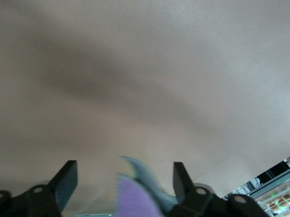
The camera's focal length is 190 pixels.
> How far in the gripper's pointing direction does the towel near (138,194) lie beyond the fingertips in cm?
5.0
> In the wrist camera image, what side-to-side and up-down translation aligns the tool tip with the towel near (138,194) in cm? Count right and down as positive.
(1.2, 5.0)
